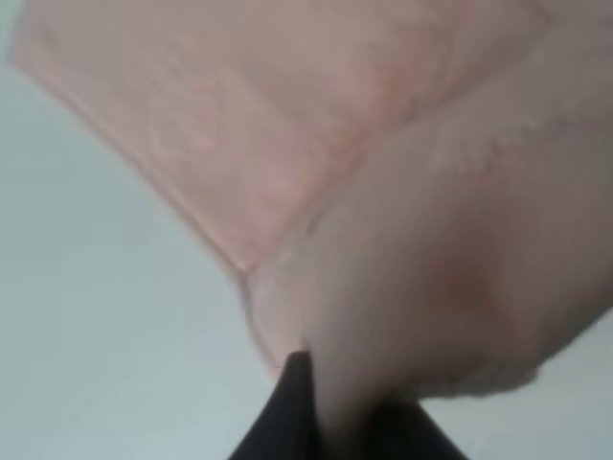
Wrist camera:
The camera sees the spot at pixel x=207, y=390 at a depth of 8 in.
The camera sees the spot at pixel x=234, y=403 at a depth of 8 in.
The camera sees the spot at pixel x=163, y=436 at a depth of 8 in.
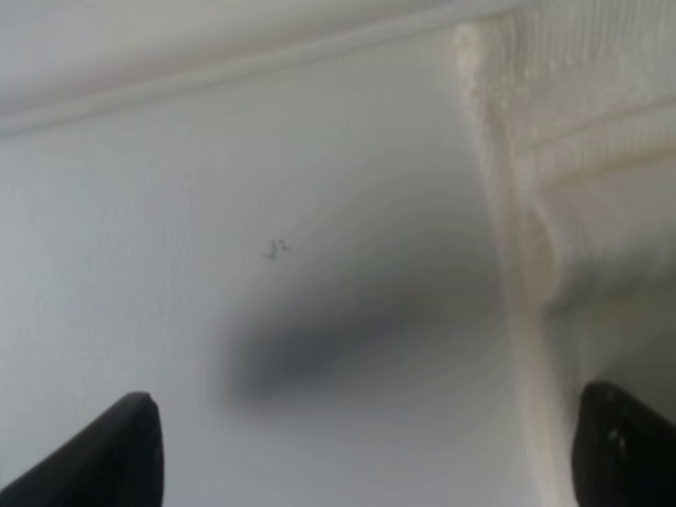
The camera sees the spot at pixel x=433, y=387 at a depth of 5 in.
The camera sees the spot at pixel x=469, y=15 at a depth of 4 in.
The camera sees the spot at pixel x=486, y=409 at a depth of 5 in.
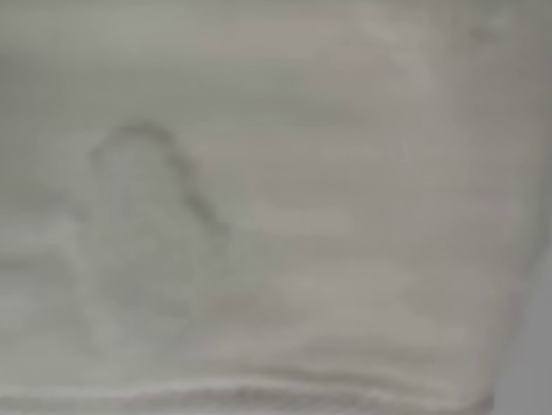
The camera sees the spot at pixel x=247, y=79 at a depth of 6 in.
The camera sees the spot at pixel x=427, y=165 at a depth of 6 in.
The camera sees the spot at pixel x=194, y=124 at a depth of 6 in.
